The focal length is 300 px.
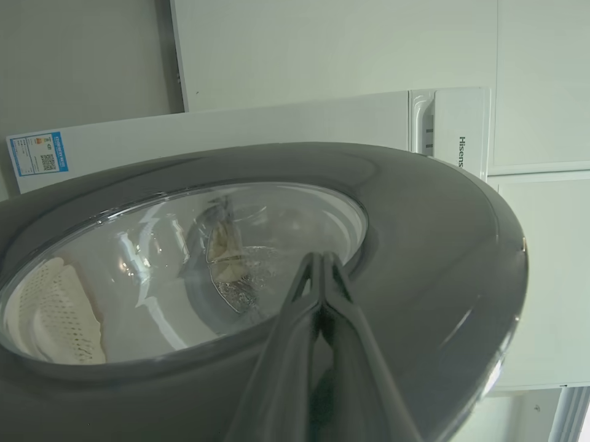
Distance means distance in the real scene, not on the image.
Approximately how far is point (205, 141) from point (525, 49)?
957 millimetres

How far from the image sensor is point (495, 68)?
826 mm

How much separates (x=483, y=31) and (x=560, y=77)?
27.9 cm

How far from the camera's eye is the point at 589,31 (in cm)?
76.7

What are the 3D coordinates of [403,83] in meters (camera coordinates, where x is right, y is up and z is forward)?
(0.325, 0.413, 0.867)

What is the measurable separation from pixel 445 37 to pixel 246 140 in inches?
29.26

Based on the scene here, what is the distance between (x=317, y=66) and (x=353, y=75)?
0.361 feet

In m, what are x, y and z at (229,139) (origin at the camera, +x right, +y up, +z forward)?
(-0.102, 0.128, 0.477)

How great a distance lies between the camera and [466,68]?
836 millimetres

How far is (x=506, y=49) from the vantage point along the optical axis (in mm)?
808

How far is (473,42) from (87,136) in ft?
3.247

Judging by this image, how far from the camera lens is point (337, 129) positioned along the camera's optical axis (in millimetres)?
455

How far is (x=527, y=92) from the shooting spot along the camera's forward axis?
829 millimetres

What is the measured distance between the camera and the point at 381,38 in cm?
84.5

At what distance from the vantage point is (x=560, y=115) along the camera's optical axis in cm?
82.7

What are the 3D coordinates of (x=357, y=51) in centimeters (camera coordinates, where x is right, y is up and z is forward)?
(18.6, 50.4, 86.4)

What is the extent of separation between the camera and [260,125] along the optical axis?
466 millimetres
